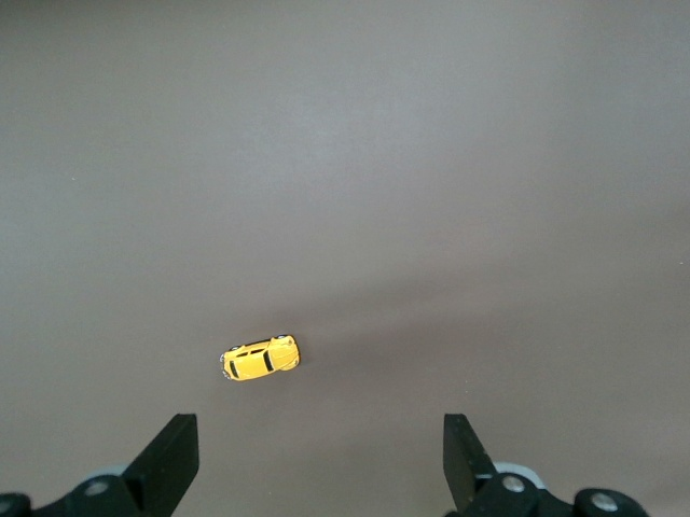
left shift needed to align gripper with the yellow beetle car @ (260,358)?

yes

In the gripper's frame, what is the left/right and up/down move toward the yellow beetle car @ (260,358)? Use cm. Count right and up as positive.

(-11.0, -10.3)

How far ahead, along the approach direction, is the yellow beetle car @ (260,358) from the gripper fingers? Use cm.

39.8

